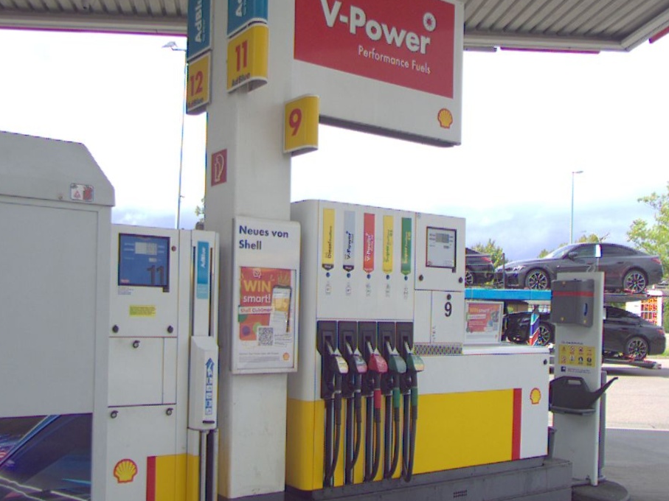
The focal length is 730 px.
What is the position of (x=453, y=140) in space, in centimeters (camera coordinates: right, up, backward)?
(86, 77, -551)

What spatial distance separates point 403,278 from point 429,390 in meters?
0.77

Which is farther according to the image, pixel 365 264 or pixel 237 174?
pixel 365 264

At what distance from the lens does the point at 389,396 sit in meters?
4.64

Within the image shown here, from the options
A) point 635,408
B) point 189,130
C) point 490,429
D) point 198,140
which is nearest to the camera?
point 189,130

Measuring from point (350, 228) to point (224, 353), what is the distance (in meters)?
1.15

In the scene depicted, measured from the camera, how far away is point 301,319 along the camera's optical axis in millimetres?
4417

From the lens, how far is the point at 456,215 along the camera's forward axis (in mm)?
5241

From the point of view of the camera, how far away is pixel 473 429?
5277mm

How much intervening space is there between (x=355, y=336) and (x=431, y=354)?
0.73 meters

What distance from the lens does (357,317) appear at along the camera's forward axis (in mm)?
4507

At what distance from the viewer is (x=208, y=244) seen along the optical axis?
408 centimetres

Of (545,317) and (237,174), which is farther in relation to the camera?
(545,317)

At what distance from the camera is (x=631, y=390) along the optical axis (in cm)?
1572

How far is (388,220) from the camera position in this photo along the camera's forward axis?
4.86m

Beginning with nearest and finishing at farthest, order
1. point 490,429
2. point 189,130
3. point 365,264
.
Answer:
1. point 189,130
2. point 365,264
3. point 490,429

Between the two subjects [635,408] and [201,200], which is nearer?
[201,200]

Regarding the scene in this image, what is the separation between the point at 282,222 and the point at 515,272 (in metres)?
17.9

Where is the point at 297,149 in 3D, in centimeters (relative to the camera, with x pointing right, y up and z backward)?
(-23, 58, -444)

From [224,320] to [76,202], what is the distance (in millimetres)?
1055

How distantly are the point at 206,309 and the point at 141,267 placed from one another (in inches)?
18.6

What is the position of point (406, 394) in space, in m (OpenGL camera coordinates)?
(0.46, -0.90, -4.70)

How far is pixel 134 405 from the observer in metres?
3.71
